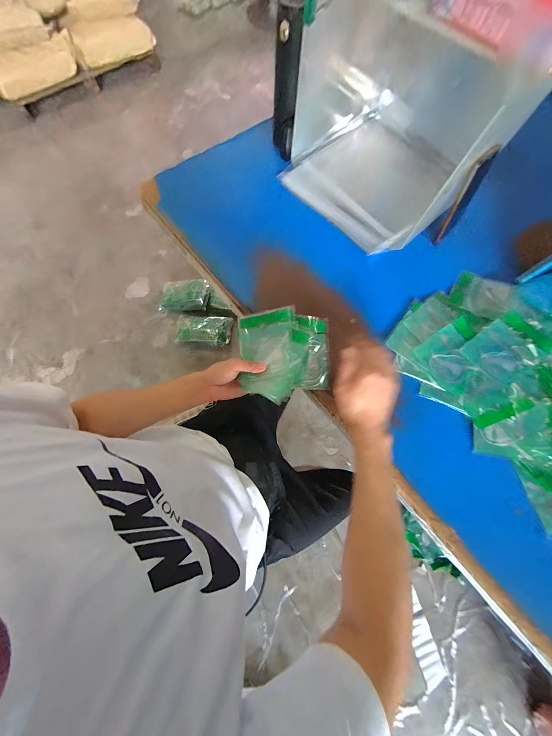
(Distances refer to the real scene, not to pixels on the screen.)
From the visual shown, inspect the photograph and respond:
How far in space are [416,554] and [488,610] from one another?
0.72 meters

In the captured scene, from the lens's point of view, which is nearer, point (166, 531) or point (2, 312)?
point (166, 531)

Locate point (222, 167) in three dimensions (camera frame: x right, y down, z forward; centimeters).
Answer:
(-13.4, -50.2, 59.9)

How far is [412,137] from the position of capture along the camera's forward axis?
65.0cm

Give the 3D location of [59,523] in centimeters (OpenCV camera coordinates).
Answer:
(-17.5, 12.5, 19.3)

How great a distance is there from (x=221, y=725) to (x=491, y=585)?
0.44m

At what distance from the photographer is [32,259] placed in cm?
145.0

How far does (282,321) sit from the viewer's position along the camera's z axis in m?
0.45

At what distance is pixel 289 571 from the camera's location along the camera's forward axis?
0.98 m

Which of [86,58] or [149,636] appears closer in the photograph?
[149,636]

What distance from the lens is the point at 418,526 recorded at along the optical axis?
718 mm

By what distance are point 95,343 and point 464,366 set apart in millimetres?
1556

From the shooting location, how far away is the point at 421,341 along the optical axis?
0.47m

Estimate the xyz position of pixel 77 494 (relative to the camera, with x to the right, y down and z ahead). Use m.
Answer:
(-0.182, 0.116, 0.220)

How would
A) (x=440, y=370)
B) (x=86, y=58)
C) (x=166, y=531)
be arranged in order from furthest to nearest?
1. (x=86, y=58)
2. (x=440, y=370)
3. (x=166, y=531)

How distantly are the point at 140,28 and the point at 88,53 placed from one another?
0.37 metres

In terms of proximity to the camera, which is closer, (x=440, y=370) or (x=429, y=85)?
(x=440, y=370)

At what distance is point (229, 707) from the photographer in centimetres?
18.3

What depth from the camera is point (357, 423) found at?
36.1 cm

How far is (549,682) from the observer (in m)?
0.93

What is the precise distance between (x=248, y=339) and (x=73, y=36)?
2391mm

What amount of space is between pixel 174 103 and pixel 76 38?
1.805ft

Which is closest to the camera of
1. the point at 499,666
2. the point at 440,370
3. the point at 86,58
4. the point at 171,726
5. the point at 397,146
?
the point at 171,726
